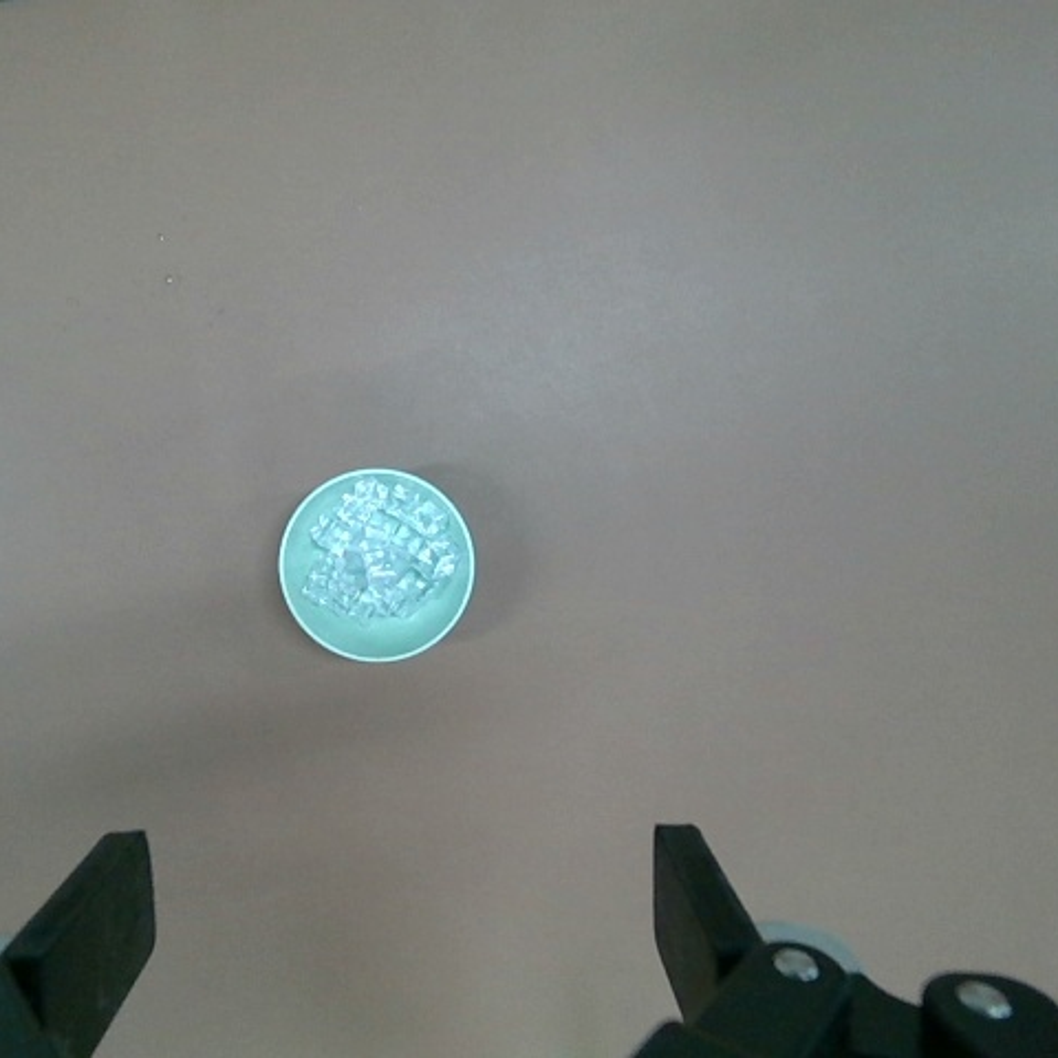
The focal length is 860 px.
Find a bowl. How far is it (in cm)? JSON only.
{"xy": [305, 613], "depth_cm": 60.4}
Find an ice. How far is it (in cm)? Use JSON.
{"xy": [380, 556], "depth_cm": 61.4}
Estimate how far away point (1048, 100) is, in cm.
62.0
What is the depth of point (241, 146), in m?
0.611
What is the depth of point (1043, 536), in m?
0.652
